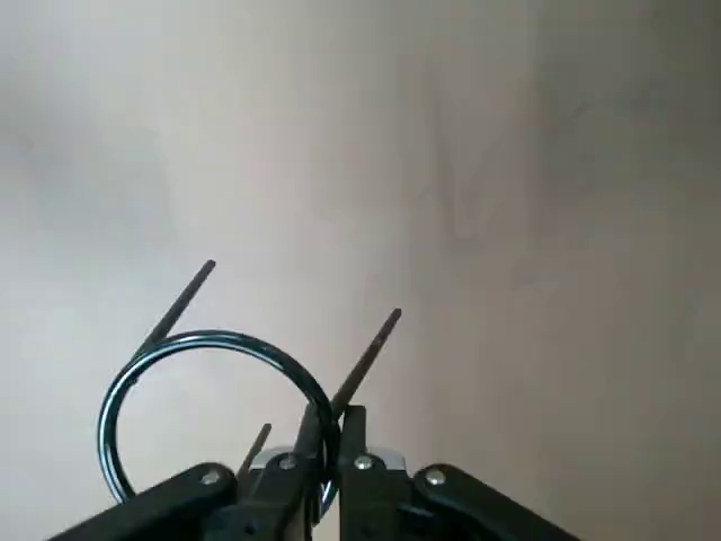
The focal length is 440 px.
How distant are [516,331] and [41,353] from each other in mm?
391

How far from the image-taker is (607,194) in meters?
0.32

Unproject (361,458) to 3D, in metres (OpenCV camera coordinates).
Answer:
(0.000, 0.047, 0.109)

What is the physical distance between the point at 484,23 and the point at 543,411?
300 mm

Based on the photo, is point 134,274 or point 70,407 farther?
point 70,407

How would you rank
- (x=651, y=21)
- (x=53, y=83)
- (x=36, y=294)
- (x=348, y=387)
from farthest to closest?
(x=36, y=294) > (x=53, y=83) > (x=651, y=21) > (x=348, y=387)

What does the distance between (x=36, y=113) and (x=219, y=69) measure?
14.1 cm

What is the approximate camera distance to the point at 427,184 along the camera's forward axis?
12.67 inches

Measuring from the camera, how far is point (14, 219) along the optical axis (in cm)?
33.7

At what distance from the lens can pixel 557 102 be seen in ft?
1.01

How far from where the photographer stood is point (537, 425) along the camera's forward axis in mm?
361

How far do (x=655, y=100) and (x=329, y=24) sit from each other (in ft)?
0.77

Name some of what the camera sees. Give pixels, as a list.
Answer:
- thin black wire tripod [214, 416]

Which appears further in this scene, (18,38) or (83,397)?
(83,397)

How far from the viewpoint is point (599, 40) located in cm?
29.7

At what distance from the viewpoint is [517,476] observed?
14.65 inches

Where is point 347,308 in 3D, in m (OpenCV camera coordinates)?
(-0.011, 0.028, 0.344)

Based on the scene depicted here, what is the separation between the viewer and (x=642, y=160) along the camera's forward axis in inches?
12.34
